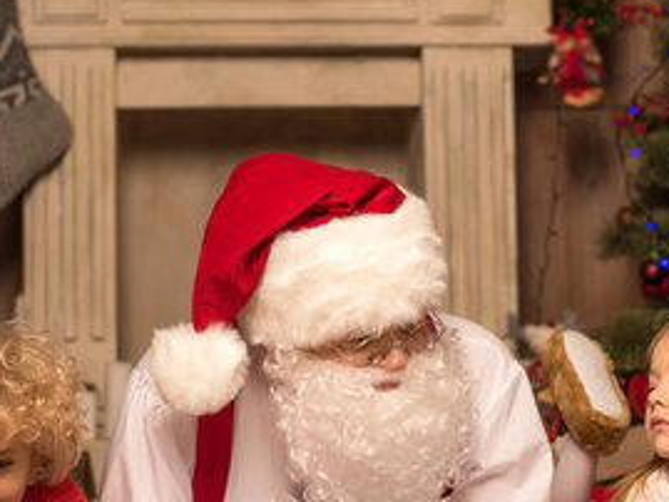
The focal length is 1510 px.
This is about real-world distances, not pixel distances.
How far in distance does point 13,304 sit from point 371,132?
124cm

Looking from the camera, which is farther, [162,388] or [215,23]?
[215,23]

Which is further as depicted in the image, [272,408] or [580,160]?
[580,160]

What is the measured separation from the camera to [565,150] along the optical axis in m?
4.88

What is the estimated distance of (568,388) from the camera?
2493mm

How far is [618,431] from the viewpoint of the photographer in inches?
97.5

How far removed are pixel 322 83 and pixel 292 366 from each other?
7.81 feet

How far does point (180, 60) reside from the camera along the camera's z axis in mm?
4371

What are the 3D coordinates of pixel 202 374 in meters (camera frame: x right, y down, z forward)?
(-0.17, 0.16, 2.02)

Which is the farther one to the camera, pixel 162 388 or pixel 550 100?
pixel 550 100

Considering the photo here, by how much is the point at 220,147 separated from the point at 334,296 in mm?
2800

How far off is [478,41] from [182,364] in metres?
2.46

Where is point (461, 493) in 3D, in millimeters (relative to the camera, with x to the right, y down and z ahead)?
(184, 352, 2207)

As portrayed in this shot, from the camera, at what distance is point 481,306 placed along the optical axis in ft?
13.9

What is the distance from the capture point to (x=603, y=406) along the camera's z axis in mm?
2471

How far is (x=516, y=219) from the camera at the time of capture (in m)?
4.52

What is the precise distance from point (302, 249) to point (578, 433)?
2.20ft

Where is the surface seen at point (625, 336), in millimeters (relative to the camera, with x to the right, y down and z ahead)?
(743, 219, 3861)

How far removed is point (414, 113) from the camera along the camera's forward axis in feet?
14.9

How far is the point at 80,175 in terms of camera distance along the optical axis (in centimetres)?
423

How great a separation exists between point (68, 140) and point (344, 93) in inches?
31.7
